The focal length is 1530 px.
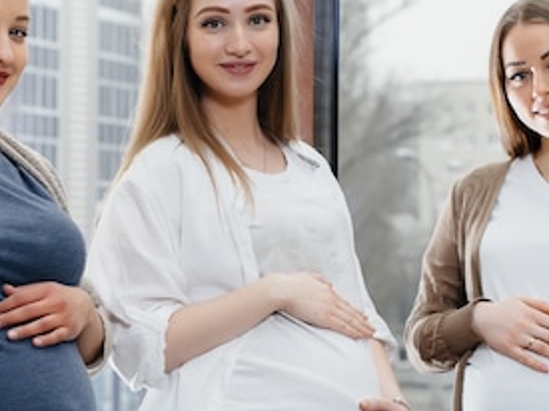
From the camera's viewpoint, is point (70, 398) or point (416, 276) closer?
point (70, 398)

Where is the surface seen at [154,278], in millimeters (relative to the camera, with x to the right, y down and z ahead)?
(-164, 100, 2089)

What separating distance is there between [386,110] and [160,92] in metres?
1.14

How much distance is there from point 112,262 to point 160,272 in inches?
3.1

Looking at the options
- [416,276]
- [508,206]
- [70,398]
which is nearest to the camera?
[70,398]

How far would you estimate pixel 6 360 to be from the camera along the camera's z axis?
1.87 m

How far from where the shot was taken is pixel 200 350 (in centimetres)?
205

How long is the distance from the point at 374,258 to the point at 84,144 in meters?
0.73

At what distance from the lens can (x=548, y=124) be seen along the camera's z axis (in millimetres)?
2211

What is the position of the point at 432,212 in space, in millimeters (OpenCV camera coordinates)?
(326, 15, 3209)

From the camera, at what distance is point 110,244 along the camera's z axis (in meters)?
2.12

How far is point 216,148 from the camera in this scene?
7.00ft

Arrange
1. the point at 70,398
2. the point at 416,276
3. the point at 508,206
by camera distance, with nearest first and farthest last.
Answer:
the point at 70,398, the point at 508,206, the point at 416,276

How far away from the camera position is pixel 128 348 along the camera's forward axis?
6.76 ft

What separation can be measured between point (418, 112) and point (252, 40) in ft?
3.70

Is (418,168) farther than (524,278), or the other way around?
(418,168)

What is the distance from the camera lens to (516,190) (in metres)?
2.28

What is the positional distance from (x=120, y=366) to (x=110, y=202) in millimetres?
229

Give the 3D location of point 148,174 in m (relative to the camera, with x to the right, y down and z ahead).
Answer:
(-0.17, -0.04, 2.10)

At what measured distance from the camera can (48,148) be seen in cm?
351

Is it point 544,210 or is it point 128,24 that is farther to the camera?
point 128,24

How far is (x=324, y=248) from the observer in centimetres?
218

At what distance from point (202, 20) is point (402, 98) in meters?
1.15
